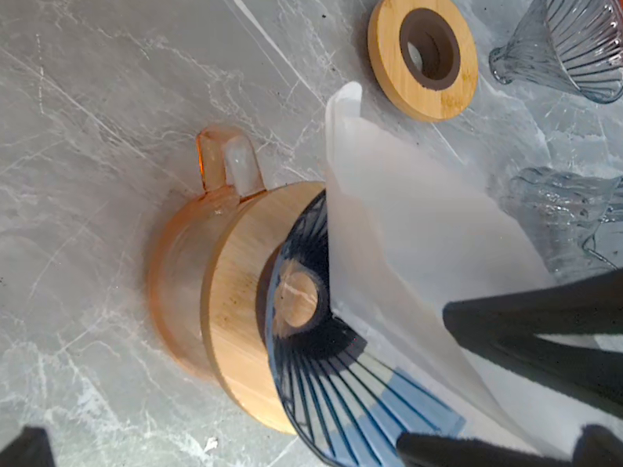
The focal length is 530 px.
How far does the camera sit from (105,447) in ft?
0.94

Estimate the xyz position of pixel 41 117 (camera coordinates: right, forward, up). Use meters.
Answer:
(-0.141, 0.273, 0.058)

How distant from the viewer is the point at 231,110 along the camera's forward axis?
0.33 meters

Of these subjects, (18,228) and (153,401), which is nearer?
(18,228)

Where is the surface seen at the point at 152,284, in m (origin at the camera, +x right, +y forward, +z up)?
(-0.087, 0.297, -0.024)

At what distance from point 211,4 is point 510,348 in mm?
265

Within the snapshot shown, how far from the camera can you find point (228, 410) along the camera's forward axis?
318 mm

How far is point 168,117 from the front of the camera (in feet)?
1.00

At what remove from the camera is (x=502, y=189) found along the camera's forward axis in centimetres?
44.6

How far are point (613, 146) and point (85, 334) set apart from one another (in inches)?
20.43

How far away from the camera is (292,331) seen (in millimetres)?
251

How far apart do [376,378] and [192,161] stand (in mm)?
160

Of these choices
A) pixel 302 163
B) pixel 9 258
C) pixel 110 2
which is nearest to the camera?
pixel 9 258

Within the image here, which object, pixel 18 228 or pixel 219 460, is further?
pixel 219 460

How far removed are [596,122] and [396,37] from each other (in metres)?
0.28

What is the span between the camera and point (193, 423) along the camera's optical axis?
1.011ft

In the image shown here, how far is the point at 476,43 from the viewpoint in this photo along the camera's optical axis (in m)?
0.44

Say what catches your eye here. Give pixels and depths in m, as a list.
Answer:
- orange mug (177,257): 0.281 m
